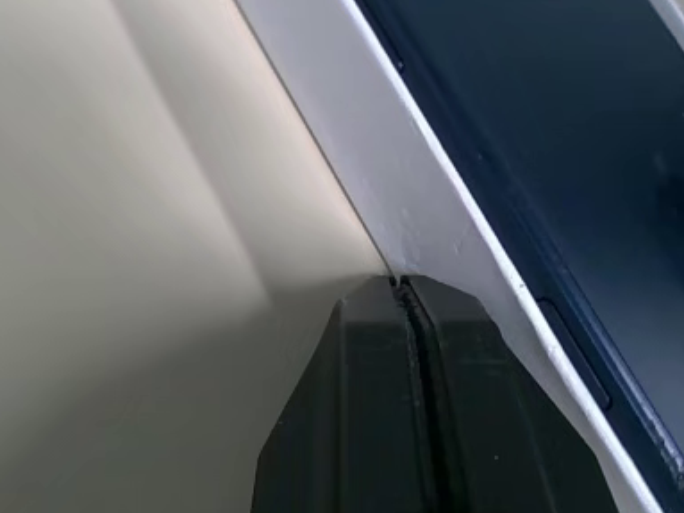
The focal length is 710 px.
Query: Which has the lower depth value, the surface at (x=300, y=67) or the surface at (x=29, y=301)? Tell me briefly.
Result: Should be the surface at (x=29, y=301).
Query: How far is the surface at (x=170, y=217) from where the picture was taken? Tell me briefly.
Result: 95 mm, roughly.
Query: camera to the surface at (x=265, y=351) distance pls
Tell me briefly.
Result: I'd estimate 94 mm.
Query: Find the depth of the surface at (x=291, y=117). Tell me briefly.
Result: Its depth is about 111 mm.
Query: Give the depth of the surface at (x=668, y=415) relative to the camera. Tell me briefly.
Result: The depth is 95 mm.
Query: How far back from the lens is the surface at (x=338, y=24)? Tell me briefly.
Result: Estimated at 97 mm.
